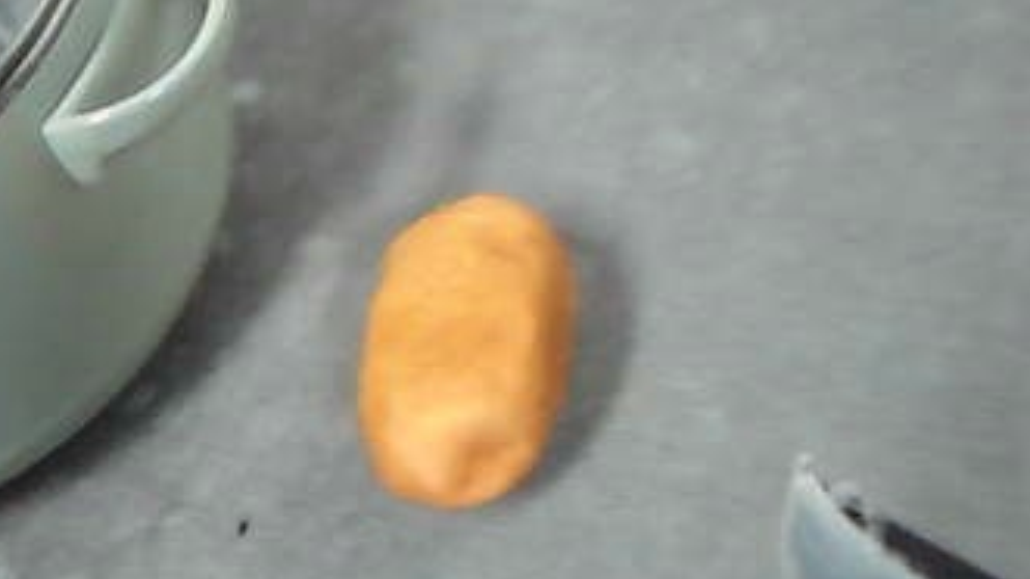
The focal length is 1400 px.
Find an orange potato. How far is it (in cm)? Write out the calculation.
Position in the image: (465, 368)
Endpoints: (444, 507), (488, 199)
Size in pixels = √((488 - 444)² + (507 - 199)²) = 311 px
Real size ≈ 8.6 cm
Distance from the camera = focal length × real size / size in pixels = 1400 × 8.6 / 311 = 38.7 cm
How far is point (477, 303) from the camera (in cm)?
37.0
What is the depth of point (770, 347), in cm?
40.1
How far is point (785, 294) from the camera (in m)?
0.409
